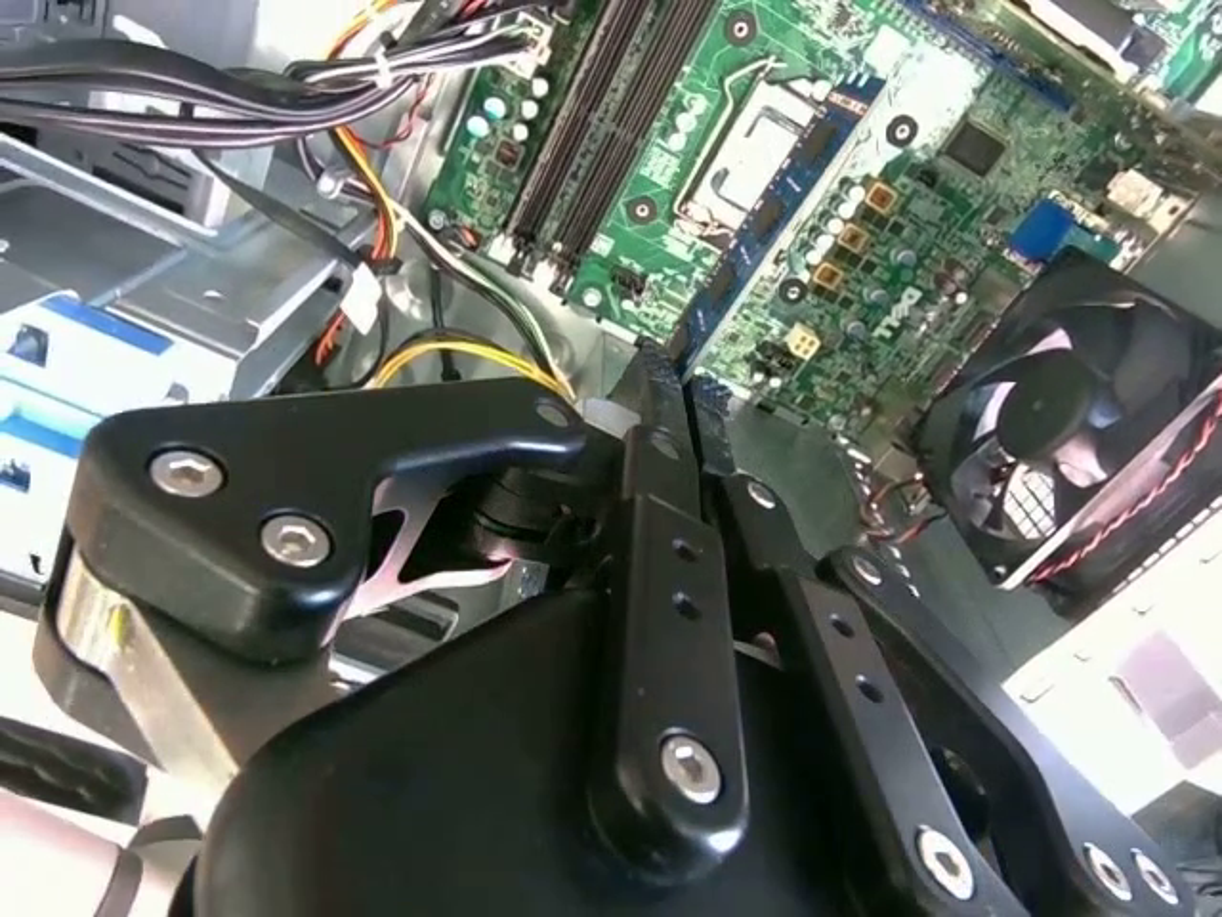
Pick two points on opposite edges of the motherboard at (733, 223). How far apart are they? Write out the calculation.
Actual size ≈ 28.6 cm
Edge pixels: (432, 223), (1175, 223)
Apparent size = 1175 − 432 = 743 px
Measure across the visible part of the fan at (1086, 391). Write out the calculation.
Actual size ≈ 9.2 cm
Edge pixels: (968, 539), (1160, 300)
Apparent size = √((1160 − 968)² + (539 − 300)²) = 307 px
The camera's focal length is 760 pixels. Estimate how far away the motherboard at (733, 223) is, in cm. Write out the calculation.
Depth = focal length × actual size ÷ apparent size = 760 × 28.6 ÷ 743 = 29.3 cm
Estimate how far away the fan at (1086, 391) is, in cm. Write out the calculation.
Depth = focal length × actual size ÷ apparent size = 760 × 9.2 ÷ 307 = 22.8 cm
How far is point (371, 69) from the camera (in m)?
0.223
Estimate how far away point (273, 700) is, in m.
0.069
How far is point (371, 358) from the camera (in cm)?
35.3
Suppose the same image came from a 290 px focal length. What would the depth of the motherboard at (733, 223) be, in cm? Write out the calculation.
Depth = focal length × actual size ÷ apparent size = 290 × 28.6 ÷ 743 = 11.2 cm
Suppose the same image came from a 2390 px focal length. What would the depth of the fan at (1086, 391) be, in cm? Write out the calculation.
Depth = focal length × actual size ÷ apparent size = 2390 × 9.2 ÷ 307 = 71.6 cm
